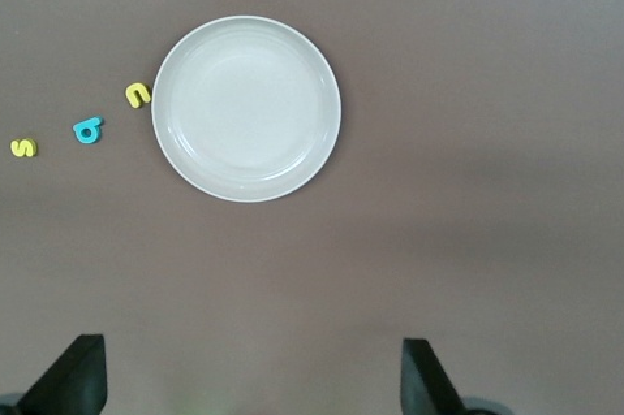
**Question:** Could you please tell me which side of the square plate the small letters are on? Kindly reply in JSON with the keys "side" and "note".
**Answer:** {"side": "left", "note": "The plate is round, not square."}

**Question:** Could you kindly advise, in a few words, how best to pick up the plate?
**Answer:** Grip it gently by the rim

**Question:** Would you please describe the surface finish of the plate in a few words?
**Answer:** Plain, smooth and glossy

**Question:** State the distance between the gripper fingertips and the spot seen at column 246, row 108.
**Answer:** 40.7 centimeters

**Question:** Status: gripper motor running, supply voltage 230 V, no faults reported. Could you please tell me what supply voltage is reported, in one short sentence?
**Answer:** The reported supply voltage is 230 V.

